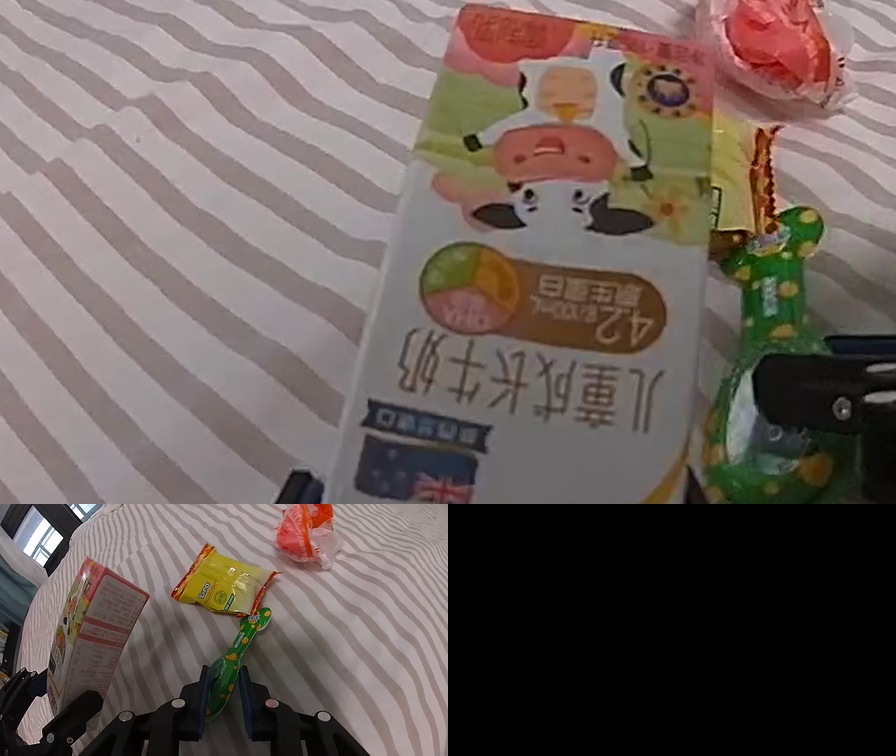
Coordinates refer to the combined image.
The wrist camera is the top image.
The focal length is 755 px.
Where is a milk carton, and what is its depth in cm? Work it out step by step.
Location: (529, 362)
Edge pixels: (357, 358), (694, 418)
Span in pixels = √((694 − 357)² + (418 − 358)²) = 342 px
Real span ≈ 4.7 cm
Depth = focal length × real span / span in pixels = 755 × 4.7 / 342 = 10.4 cm
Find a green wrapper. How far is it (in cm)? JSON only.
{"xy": [773, 491], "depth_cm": 17.5}
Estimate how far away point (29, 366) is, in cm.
21.2
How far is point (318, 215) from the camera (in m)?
0.24
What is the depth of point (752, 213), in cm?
22.6
